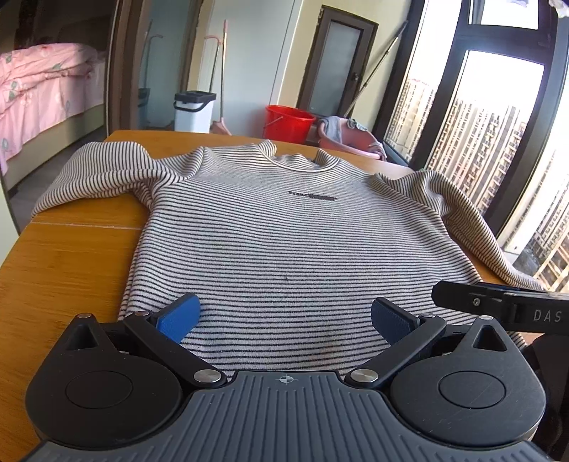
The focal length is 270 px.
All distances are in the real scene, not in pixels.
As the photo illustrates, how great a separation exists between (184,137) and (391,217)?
32.5cm

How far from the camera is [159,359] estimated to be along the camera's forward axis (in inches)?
2.60

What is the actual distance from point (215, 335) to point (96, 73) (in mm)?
1858

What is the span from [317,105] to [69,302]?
2.05m

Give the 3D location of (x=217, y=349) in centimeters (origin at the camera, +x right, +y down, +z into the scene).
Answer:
(-3.6, 6.2, 13.1)

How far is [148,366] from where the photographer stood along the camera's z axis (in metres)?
0.06

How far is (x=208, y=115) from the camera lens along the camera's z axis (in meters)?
1.41

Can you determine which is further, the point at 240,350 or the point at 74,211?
the point at 74,211

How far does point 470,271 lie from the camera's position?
24.2 centimetres

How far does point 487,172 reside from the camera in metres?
0.89

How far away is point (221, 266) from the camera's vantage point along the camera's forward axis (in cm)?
17.9

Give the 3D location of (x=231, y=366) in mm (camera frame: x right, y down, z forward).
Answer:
(-28, 69, 125)

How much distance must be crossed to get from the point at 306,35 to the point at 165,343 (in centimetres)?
203.5

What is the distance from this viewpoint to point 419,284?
217 millimetres

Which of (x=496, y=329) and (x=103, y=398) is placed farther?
(x=496, y=329)

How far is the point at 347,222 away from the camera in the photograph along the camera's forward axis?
0.27 metres

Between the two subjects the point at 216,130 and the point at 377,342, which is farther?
the point at 216,130

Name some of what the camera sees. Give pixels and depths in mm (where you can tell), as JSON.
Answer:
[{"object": "black-and-white striped long-sleeve sweater", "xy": [284, 231], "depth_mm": 229}, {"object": "pink bed", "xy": [42, 89]}, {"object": "wooden table", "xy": [64, 269], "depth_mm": 143}, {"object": "red bucket", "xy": [288, 122], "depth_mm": 1582}, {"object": "white bin", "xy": [193, 110], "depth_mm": 1269}]
